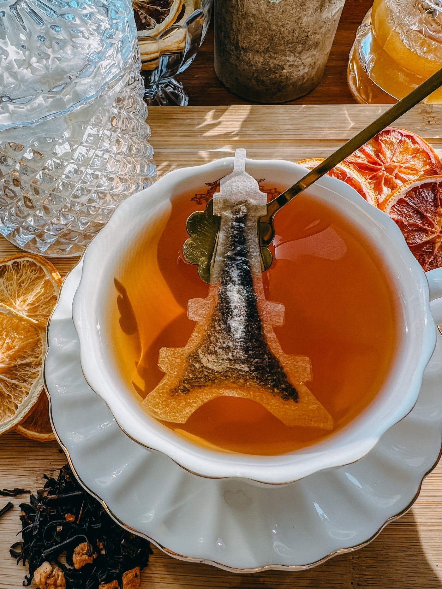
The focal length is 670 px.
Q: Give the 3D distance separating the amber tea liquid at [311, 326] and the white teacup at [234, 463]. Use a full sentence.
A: The Euclidean distance from the amber tea liquid at [311, 326] to the white teacup at [234, 463] measures 2.3 inches.
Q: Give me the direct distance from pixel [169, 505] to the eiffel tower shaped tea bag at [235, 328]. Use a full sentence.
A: The distance of pixel [169, 505] from the eiffel tower shaped tea bag at [235, 328] is about 2.2 inches.
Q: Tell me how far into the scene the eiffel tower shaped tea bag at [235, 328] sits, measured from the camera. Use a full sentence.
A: The eiffel tower shaped tea bag at [235, 328] sits 7.9 inches from the camera.
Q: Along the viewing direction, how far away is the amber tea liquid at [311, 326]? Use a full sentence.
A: The camera is separated from the amber tea liquid at [311, 326] by 8.3 inches.
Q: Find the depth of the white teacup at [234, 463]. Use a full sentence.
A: The white teacup at [234, 463] appears at a camera distance of 6.6 inches.
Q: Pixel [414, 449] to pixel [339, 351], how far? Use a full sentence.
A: The vector from pixel [414, 449] to pixel [339, 351] has a length of 1.4 inches.
